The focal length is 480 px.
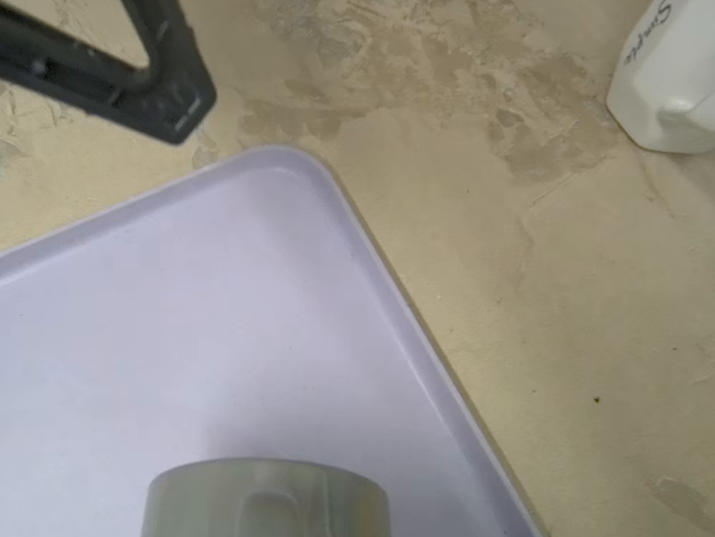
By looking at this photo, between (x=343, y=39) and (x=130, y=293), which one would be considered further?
(x=343, y=39)

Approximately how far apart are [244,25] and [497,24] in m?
0.16

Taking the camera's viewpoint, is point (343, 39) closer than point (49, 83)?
No

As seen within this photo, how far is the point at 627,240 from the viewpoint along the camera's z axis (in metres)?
0.29

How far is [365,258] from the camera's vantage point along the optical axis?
0.842ft

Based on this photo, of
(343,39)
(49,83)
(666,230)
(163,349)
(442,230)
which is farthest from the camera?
(343,39)

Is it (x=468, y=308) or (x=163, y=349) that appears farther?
(x=468, y=308)

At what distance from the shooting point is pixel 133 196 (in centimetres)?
25.5

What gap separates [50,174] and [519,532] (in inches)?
11.41

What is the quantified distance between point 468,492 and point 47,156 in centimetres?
27.5

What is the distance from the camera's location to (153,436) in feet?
0.67

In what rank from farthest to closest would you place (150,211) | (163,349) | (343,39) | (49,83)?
(343,39), (150,211), (163,349), (49,83)

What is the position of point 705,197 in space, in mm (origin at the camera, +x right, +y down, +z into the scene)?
(186, -35, 312)

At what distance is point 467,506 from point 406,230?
0.427ft

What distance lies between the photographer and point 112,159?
262 millimetres

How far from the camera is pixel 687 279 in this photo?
0.29 metres

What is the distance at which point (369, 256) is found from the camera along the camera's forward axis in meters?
0.26

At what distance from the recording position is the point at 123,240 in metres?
0.24

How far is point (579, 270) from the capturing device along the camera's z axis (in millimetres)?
280

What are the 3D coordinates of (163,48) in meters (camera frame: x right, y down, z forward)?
(-0.045, -0.046, 0.107)

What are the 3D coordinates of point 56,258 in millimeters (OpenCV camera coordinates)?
(-158, -5, 230)

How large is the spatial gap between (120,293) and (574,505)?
23.1 cm

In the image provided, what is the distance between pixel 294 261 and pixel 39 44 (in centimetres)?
16.7
